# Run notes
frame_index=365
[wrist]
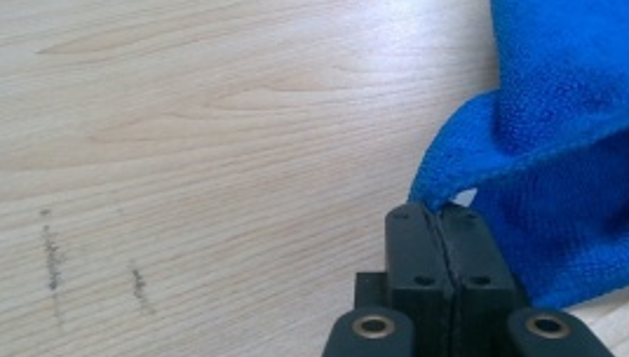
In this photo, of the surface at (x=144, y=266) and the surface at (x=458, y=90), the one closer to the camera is the surface at (x=144, y=266).
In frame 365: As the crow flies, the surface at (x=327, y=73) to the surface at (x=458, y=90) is 5.2 centimetres.
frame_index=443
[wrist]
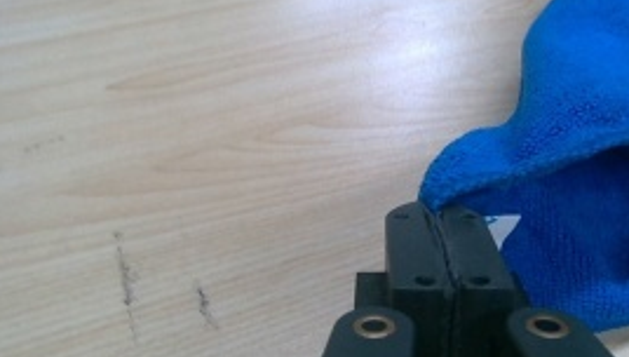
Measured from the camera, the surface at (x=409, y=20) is 27.1 centimetres away.
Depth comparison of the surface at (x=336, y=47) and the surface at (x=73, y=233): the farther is the surface at (x=336, y=47).
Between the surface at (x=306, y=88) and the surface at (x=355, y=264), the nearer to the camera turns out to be the surface at (x=355, y=264).
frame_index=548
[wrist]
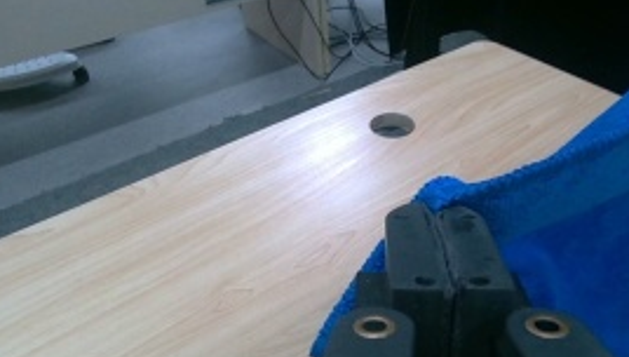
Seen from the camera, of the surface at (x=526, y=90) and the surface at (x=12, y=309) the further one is the surface at (x=526, y=90).
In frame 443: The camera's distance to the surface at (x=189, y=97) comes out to 22.9 centimetres.
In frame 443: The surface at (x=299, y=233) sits 17.9 centimetres from the camera.
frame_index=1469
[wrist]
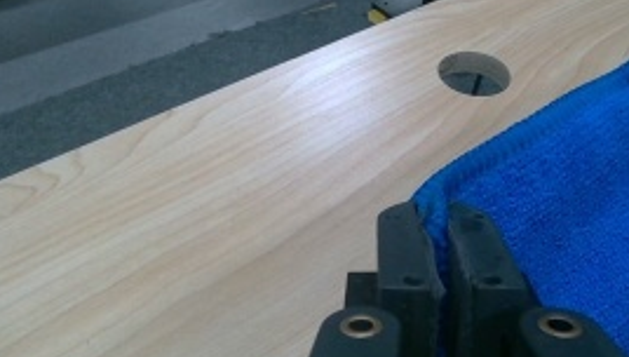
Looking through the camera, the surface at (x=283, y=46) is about 139.5 centimetres away.
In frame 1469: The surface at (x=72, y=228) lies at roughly 26.6 centimetres from the camera.
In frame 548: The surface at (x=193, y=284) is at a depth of 40.4 centimetres.
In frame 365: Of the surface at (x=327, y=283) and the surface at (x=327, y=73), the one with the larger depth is the surface at (x=327, y=73).
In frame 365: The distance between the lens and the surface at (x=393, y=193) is 16.7 centimetres.
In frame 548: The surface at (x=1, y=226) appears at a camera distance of 136.7 centimetres.
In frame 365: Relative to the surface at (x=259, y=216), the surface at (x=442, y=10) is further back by 7.3 centimetres.
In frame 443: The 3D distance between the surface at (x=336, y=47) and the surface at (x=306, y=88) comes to 3.5 centimetres.
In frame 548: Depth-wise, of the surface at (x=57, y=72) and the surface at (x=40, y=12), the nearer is the surface at (x=40, y=12).
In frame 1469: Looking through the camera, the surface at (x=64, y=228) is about 26.6 centimetres away.
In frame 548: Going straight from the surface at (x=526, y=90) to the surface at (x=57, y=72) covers 167.2 centimetres.
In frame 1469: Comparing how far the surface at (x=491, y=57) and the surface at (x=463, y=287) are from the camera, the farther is the surface at (x=491, y=57).
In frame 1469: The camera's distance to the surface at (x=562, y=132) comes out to 11.0 centimetres.
